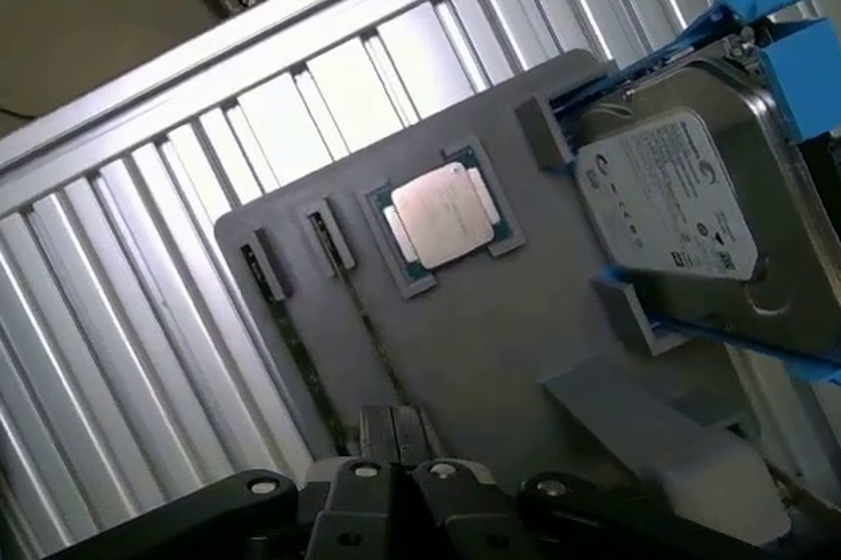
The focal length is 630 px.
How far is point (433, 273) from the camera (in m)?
0.309
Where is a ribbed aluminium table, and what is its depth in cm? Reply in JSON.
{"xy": [122, 319], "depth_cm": 32.9}
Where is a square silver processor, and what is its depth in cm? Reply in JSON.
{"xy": [439, 216], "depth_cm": 29.7}
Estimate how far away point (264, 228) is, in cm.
31.4
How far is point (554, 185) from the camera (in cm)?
30.9
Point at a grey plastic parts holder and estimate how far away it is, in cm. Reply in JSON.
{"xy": [503, 337], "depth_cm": 31.2}
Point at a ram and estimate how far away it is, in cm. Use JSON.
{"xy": [363, 337], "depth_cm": 31.5}
